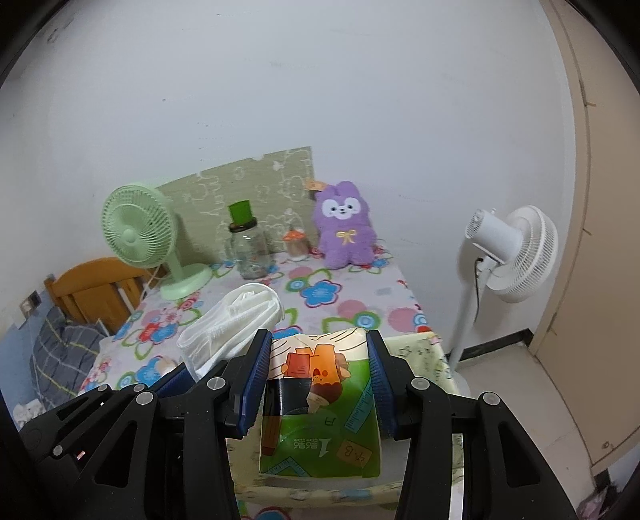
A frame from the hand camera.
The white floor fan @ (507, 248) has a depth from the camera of 50.3 cm.
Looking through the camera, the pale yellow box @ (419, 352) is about 23.8 cm away.
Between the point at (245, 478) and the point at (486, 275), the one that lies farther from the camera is the point at (486, 275).
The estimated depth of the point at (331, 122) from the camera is 53.7 cm.
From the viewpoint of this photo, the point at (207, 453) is 4.6 cm away.
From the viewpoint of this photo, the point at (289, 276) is 57.5 cm away.
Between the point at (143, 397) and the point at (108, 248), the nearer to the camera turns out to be the point at (143, 397).
